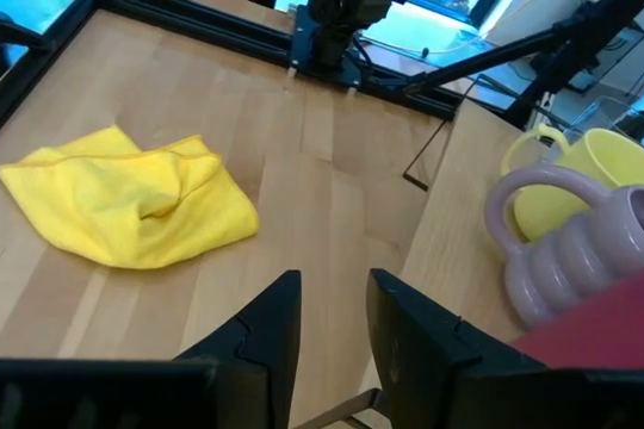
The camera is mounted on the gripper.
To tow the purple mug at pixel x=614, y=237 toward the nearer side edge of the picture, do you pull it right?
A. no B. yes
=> B
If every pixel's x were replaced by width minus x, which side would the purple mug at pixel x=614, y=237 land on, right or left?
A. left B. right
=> A
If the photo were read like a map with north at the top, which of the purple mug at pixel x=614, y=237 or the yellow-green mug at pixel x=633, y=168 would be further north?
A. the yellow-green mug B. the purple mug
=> A
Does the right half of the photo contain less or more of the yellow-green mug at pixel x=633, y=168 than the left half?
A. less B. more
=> B
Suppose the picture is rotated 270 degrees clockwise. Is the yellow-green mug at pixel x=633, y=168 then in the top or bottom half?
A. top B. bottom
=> A
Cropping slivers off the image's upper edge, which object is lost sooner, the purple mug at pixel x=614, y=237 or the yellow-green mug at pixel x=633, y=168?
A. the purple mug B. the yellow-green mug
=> B
